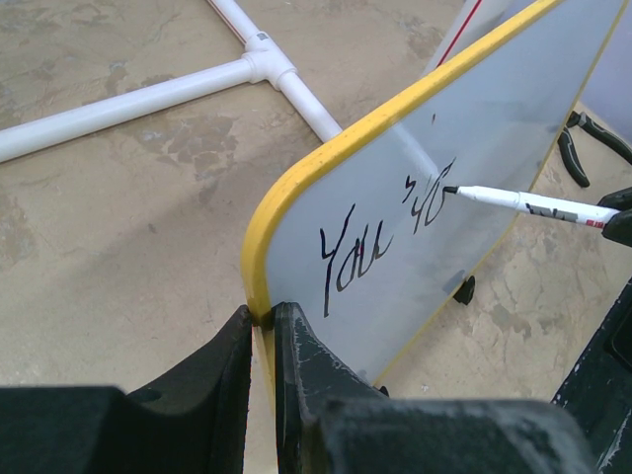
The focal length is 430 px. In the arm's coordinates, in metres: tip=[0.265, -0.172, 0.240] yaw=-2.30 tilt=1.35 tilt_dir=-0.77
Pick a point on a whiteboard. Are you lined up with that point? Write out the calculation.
Whiteboard: at (364, 249)
Where the gripper would land if it went straight down: (271, 310)
Gap right in the image ≈ 0.037 m
Gap up in the image ≈ 0.029 m
Image right, in the arm's axes = (cos(yaw), sin(yaw)) = (cos(-2.30), sin(-2.30)) = (-0.666, -0.746)
Image up, in the arm's axes = (-sin(yaw), cos(yaw)) = (0.746, -0.666)
Move = gap right × image right + gap up × image up = 0.037 × (-0.666, -0.746) + 0.029 × (0.746, -0.666) = (-0.003, -0.047) m
Target = tip + move = (0.265, -0.172) + (-0.003, -0.047) = (0.262, -0.219) m
Length of the move = √((-0.003)² + (-0.047)²) = 0.047 m
Lined up (within 0.02 m)? 0.047 ≥ 0.02, so no
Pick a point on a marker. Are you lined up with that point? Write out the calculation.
Marker: at (579, 212)
Where the gripper would land if it went straight down: (271, 310)
Gap right in the image ≈ 0.144 m
Gap up in the image ≈ 0.058 m
Image right, in the arm's axes = (cos(yaw), sin(yaw)) = (cos(-2.30), sin(-2.30)) = (-0.666, -0.746)
Image up, in the arm's axes = (-sin(yaw), cos(yaw)) = (0.746, -0.666)
Move = gap right × image right + gap up × image up = 0.144 × (-0.666, -0.746) + 0.058 × (0.746, -0.666) = (-0.053, -0.146) m
Target = tip + move = (0.265, -0.172) + (-0.053, -0.146) = (0.212, -0.318) m
Length of the move = √((-0.053)² + (-0.146)²) = 0.155 m
Lined up (within 0.02 m)? 0.155 ≥ 0.02, so no
